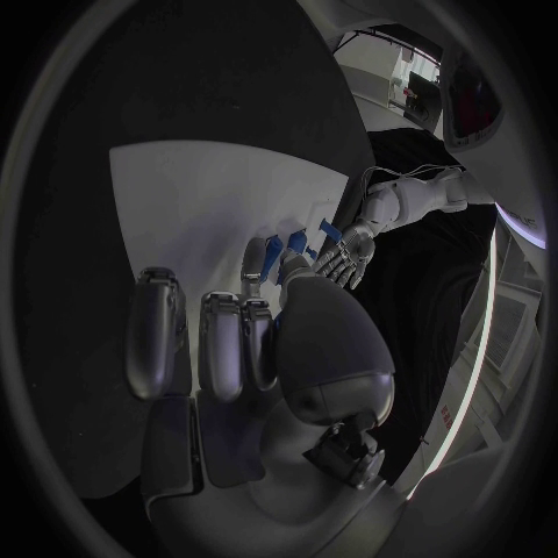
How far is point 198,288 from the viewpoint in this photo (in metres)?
0.122

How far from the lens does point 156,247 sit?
0.078m

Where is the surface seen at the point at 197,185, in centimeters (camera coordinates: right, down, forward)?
(-4.6, -4.5, 8.0)

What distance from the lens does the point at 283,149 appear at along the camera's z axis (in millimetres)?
121

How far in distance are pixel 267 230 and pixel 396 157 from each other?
1.413m

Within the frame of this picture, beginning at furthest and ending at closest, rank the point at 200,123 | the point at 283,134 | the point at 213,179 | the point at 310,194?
the point at 310,194, the point at 283,134, the point at 213,179, the point at 200,123

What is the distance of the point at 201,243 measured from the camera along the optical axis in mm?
105

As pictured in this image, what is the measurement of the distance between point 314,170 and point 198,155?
154mm

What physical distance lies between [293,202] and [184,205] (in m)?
0.129

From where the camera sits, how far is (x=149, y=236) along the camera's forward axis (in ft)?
0.233

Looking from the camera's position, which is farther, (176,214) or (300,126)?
(300,126)

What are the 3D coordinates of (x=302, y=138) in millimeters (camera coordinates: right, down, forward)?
(28, -114, 134)

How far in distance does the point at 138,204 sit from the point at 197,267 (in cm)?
6.0

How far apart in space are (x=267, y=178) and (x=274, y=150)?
2.0 cm

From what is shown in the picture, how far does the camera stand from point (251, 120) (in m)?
0.084

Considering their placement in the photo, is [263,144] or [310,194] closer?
[263,144]

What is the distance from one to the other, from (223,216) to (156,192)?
52 millimetres

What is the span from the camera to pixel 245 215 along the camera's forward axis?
0.418 ft

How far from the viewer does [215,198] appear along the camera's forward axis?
96 millimetres

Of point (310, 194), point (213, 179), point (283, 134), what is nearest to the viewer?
point (213, 179)

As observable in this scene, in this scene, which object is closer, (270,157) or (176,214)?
(176,214)

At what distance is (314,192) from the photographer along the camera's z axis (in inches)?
8.15

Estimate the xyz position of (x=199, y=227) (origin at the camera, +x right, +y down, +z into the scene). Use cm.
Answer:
(-5.1, -2.8, 9.7)
